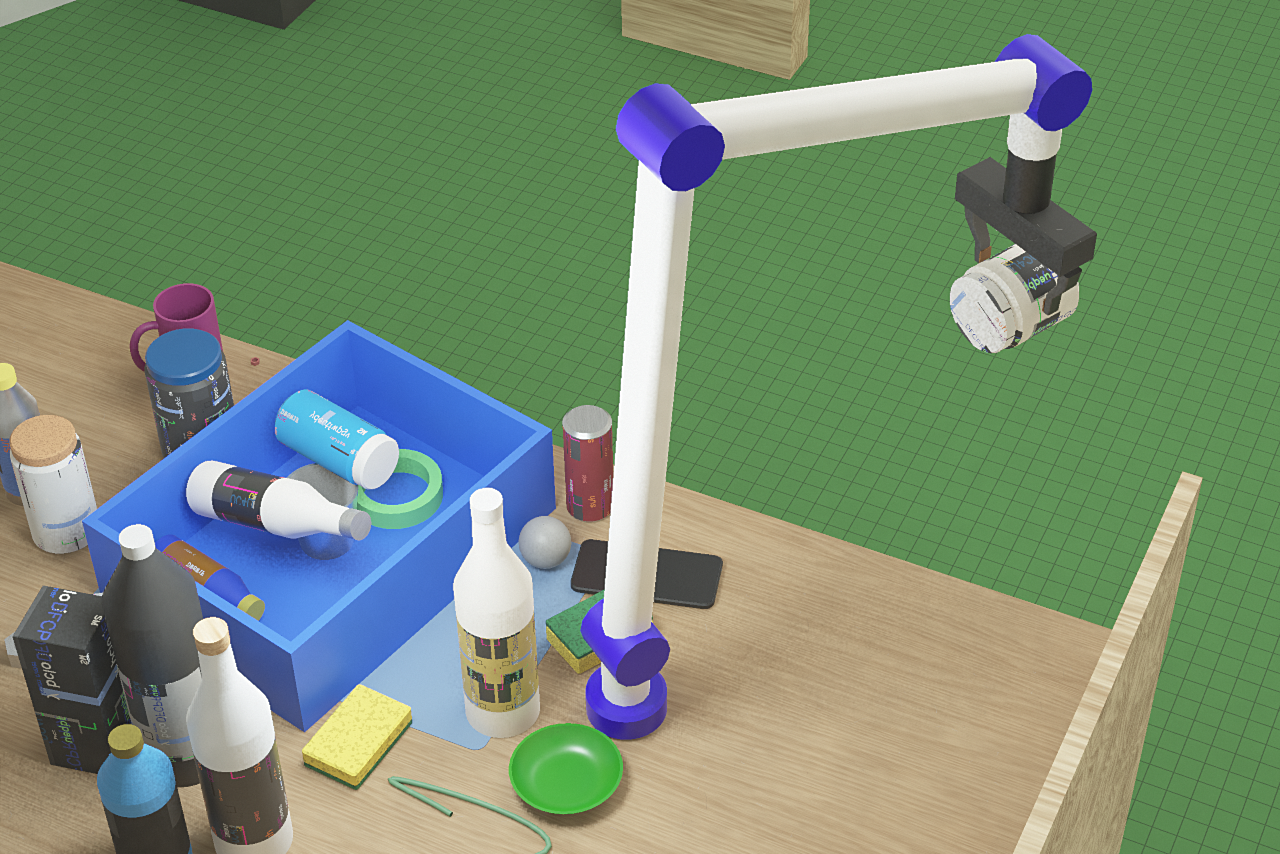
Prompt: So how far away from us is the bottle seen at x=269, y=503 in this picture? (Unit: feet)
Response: 7.7 ft

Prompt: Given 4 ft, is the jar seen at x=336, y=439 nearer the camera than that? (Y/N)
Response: N

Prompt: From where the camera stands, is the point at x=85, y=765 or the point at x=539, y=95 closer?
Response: The point at x=85, y=765

